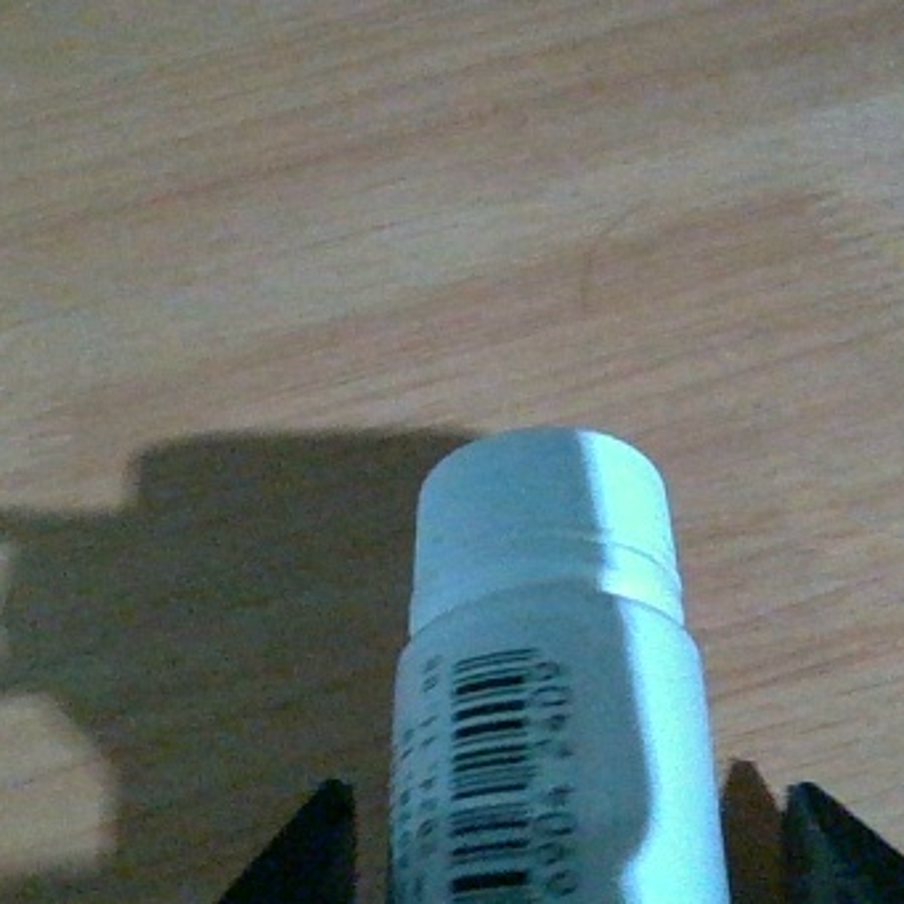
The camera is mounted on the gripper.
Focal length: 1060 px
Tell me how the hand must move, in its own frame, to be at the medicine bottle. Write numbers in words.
left by one millimetre, then up by twelve millimetres, then back by twelve millimetres
